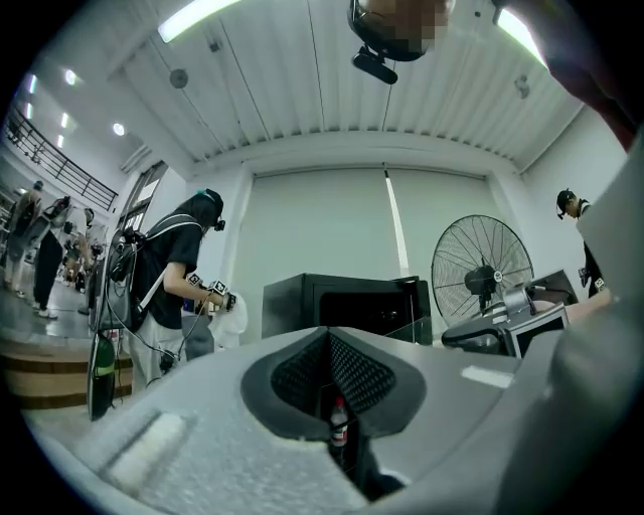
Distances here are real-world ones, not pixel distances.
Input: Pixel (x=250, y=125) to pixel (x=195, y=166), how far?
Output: approx 1.25 m
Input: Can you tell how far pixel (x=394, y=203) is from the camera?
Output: Depth: 1.66 m.
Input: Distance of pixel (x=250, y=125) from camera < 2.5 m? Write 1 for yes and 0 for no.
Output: 1
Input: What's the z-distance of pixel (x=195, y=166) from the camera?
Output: Looks like 1.84 m.
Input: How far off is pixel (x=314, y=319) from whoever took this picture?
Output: I'd estimate 0.27 m.
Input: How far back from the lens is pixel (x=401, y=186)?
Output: Estimated at 1.72 m.
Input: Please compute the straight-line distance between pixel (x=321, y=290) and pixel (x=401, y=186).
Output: Around 1.97 m, point to point.
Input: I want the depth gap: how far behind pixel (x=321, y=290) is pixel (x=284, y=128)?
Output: That's about 1.29 m.
